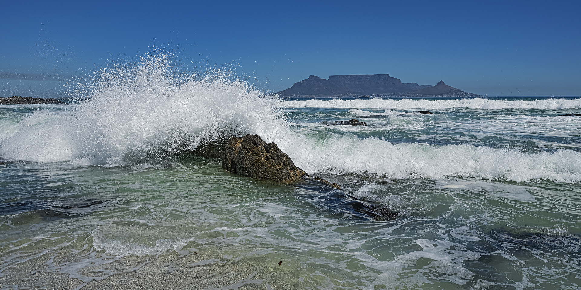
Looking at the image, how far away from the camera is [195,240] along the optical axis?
10.4ft

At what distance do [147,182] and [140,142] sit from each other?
1.92m

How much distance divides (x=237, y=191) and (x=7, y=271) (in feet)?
9.27

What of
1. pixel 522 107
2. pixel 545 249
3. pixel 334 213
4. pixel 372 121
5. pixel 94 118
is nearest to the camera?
pixel 545 249

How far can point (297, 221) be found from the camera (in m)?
3.79

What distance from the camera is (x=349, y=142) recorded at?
27.2ft

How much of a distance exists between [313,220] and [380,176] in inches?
116

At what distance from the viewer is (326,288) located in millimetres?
2385

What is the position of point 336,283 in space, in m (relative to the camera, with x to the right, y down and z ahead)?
(0.35, 1.06, 2.46)

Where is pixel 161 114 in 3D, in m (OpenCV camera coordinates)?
(-2.98, -0.70, 7.45)

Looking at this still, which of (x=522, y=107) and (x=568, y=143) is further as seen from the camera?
(x=522, y=107)

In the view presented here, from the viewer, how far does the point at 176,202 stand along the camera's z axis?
14.5ft

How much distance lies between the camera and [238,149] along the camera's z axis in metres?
6.20

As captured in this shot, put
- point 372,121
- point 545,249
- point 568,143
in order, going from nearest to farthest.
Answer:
point 545,249, point 568,143, point 372,121

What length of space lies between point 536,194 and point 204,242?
503 centimetres

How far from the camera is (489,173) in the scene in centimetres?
621

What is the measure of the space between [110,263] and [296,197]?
2537 mm

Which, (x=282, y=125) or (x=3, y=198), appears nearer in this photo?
(x=3, y=198)

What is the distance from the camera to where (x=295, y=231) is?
3.50 metres

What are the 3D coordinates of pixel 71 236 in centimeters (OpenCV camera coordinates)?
(-220, 92, 325)

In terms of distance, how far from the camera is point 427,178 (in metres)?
6.18

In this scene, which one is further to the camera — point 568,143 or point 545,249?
point 568,143

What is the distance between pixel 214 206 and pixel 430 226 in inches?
106
